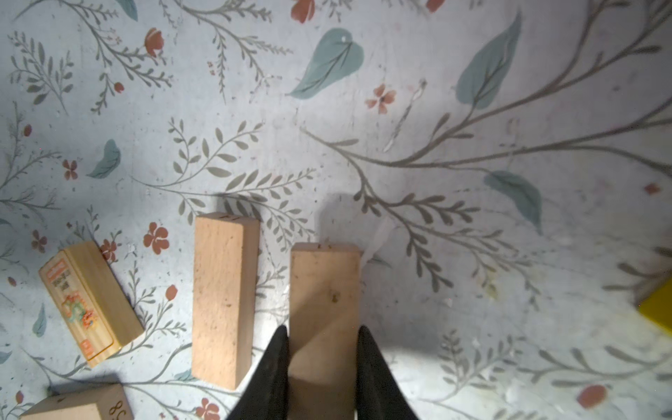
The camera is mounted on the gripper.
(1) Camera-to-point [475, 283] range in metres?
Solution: 0.095 m
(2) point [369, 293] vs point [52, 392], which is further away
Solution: point [52, 392]
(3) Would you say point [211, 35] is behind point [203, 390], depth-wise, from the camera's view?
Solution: no
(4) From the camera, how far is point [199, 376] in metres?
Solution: 0.113 m
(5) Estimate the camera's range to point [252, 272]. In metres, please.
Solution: 0.111 m
